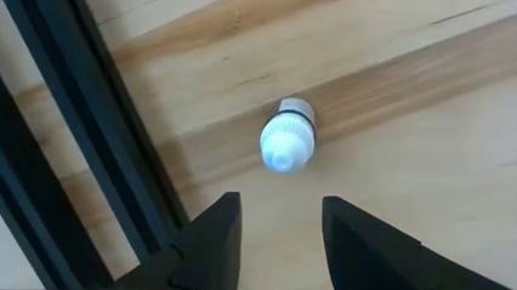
Prompt: Say whether the small white-capped bottle at pixel column 288, row 141 is less than 0.4 inches from the pincer tips. Answer yes or no.
Response: no

